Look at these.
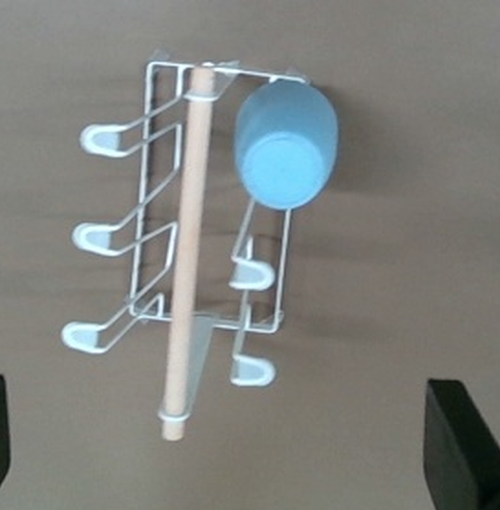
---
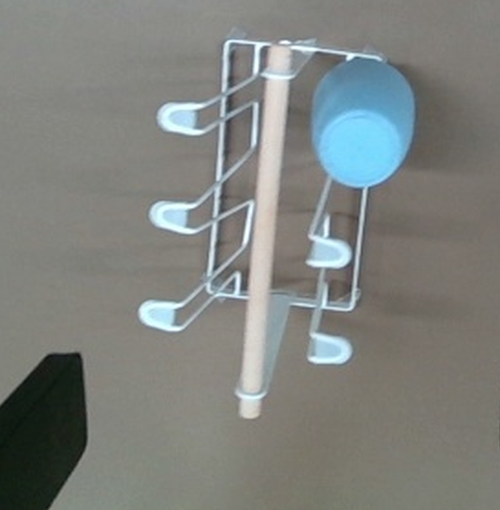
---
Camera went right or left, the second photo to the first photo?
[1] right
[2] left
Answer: 1
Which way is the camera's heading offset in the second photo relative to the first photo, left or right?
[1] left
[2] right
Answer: 1
